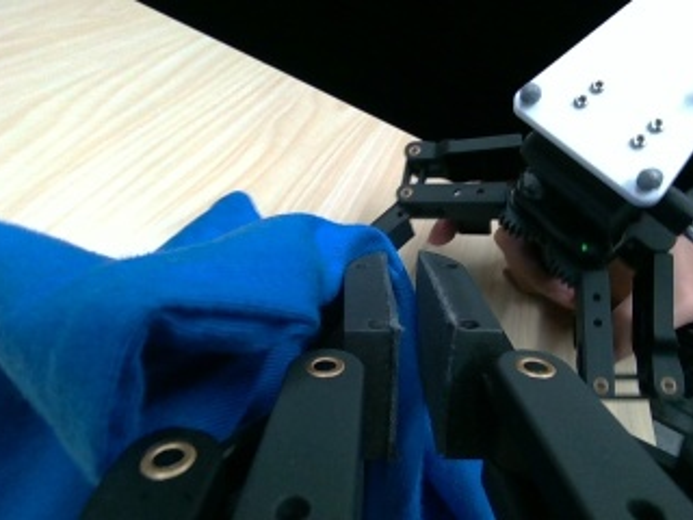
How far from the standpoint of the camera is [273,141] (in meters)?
0.302

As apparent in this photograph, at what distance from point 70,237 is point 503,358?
19.7 cm

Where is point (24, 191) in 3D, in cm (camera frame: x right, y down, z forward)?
(-14.5, -3.1, 21.5)

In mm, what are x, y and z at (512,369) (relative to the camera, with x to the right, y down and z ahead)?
(25, 16, 69)

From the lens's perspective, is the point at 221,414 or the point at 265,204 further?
the point at 265,204

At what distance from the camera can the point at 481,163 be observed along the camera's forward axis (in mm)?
220

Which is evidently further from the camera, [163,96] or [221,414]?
[163,96]

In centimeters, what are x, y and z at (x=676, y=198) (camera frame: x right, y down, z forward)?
(11.6, -2.2, 16.1)

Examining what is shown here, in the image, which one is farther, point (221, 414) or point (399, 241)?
point (399, 241)

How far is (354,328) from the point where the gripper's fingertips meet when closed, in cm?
3.8

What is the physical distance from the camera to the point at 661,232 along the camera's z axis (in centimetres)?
17.6

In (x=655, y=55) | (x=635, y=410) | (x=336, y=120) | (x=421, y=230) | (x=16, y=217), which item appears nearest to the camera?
(x=655, y=55)

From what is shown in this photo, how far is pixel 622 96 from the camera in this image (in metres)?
0.145

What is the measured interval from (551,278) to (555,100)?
11.8 cm

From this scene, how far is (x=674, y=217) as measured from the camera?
0.163 metres

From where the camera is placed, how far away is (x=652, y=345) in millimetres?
171

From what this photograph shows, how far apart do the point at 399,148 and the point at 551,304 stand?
153mm

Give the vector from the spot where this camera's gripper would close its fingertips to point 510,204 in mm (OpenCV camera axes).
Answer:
(59, -32, 92)

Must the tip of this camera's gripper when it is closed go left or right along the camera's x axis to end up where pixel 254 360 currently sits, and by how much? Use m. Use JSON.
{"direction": "left", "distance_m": 0.030}

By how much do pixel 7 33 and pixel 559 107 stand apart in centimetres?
32.7

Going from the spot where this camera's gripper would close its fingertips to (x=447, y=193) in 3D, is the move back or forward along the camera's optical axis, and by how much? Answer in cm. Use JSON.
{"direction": "forward", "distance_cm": 10.2}

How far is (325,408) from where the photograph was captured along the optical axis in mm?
61

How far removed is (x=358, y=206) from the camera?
11.13 inches

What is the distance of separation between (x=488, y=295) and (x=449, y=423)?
0.199 meters

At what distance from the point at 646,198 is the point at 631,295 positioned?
8.0cm

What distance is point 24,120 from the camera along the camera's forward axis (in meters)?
0.247

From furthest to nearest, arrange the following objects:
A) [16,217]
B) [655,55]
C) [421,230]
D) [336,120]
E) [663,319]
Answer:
[336,120] > [421,230] > [16,217] > [663,319] > [655,55]
